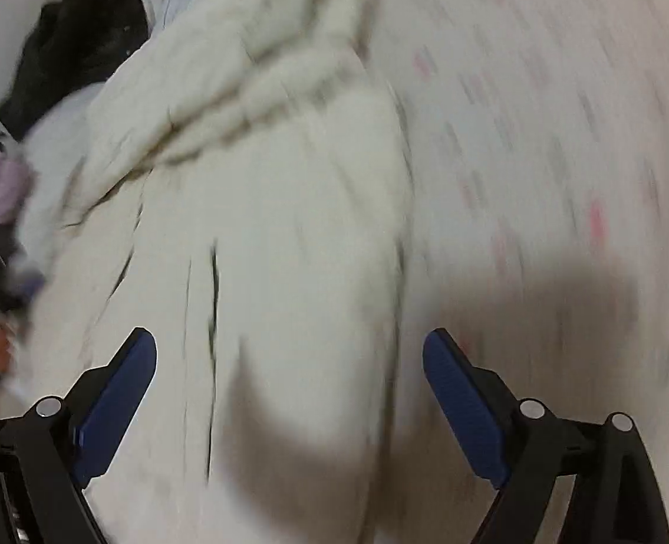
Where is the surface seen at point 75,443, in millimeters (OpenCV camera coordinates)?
(-55, 41, 60)

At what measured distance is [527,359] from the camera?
0.415 ft

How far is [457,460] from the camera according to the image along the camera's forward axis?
131 mm

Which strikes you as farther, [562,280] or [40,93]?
[40,93]

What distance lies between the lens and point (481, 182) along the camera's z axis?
15.8 cm

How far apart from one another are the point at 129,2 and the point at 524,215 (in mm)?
898

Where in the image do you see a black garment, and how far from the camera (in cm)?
(83, 33), 52.9 cm

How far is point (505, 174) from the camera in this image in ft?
0.492

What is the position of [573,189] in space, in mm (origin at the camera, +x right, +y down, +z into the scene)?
(103, -31, 128)

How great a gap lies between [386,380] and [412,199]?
0.285 ft

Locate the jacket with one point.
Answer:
[277, 180]

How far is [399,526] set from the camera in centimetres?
13.3

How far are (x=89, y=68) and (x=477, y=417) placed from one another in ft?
3.044

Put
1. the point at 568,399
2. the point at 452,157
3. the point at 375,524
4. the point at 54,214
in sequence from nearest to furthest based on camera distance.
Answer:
the point at 568,399 < the point at 375,524 < the point at 452,157 < the point at 54,214

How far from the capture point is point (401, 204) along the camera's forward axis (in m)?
0.173

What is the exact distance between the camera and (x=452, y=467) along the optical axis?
0.429 ft

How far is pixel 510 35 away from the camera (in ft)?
0.514

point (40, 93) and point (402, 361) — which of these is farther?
point (40, 93)

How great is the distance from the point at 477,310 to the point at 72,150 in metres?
0.748
